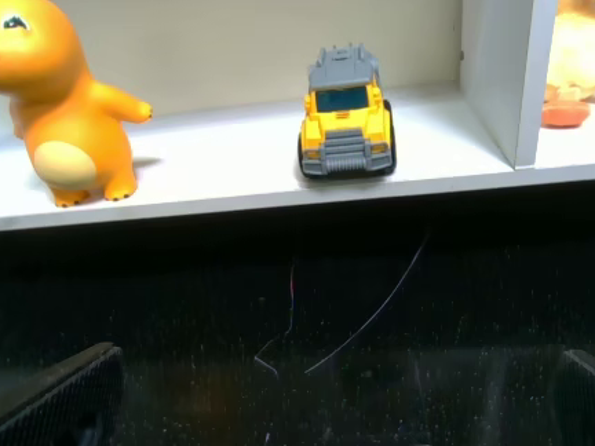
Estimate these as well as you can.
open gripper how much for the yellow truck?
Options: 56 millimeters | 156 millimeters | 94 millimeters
56 millimeters
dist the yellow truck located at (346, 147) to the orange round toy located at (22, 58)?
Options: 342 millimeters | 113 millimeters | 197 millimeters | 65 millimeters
197 millimeters
